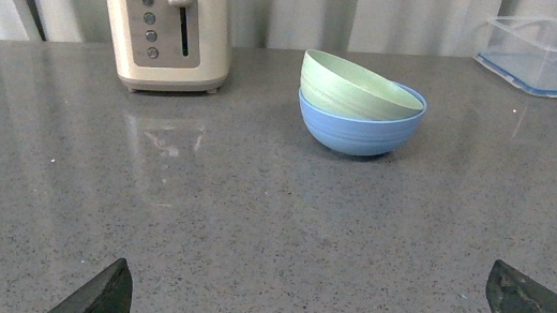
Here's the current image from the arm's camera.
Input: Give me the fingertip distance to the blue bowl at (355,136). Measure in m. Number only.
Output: 0.33
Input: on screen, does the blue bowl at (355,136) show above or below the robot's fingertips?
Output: above
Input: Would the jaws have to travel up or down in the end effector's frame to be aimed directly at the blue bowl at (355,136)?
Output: down
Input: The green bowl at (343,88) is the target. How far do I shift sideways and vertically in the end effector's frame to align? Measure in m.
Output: right: 0.06 / down: 0.05
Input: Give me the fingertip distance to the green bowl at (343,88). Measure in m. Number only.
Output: 0.32
